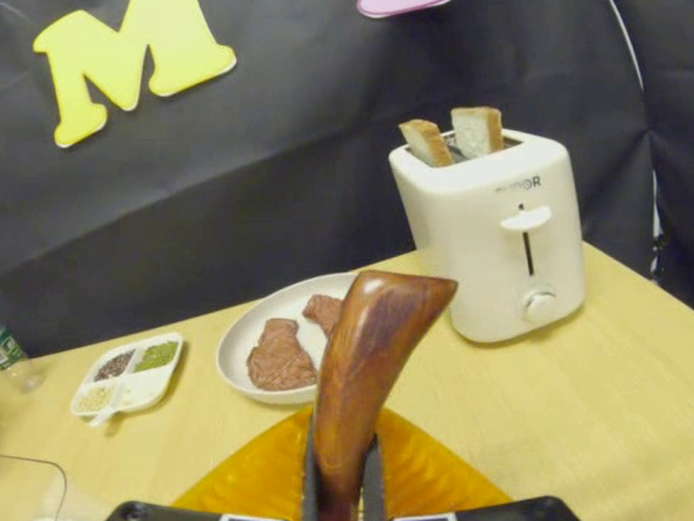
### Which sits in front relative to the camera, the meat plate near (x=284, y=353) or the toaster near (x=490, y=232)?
The nearer one is the toaster.

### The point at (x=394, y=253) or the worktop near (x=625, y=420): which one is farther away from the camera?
The point at (x=394, y=253) is further.

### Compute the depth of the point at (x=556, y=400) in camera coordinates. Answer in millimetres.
The point at (x=556, y=400) sits about 237 millimetres away.

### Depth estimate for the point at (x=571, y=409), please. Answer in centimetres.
Roughly 22.3 centimetres from the viewpoint.

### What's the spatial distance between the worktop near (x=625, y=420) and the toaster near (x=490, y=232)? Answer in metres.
0.184 metres

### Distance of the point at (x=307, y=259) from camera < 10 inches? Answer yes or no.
No.

